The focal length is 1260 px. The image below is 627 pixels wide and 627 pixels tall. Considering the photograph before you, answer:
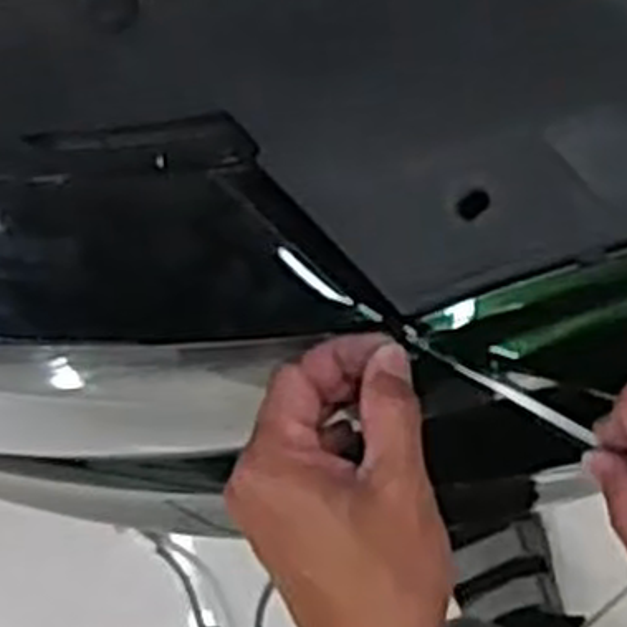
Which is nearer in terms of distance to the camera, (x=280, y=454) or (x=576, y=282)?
(x=280, y=454)

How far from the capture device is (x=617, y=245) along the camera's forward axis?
1.537ft

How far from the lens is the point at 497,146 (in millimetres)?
462

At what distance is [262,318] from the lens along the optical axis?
47.7 centimetres

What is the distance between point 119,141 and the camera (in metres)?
0.477

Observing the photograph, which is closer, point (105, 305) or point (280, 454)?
point (280, 454)

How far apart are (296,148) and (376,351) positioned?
3.20 inches

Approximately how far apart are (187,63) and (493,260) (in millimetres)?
136

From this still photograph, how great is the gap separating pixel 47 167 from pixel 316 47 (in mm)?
114

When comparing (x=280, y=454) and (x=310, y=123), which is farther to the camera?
(x=310, y=123)

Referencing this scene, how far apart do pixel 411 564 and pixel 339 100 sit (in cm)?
16.9

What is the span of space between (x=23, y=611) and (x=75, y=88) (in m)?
1.018

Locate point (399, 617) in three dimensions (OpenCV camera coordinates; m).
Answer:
(0.027, 0.097, 0.411)

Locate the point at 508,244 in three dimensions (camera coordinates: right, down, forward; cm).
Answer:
(7.1, -2.6, 46.4)

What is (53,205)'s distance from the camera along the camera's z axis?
1.566ft

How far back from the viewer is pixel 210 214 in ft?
1.555

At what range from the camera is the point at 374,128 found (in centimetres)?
46.2

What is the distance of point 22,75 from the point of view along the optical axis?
0.481 metres

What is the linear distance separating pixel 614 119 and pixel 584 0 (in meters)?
0.044

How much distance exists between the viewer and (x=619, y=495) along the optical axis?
1.384 ft

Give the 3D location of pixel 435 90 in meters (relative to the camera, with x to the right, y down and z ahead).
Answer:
(0.045, -0.082, 0.461)
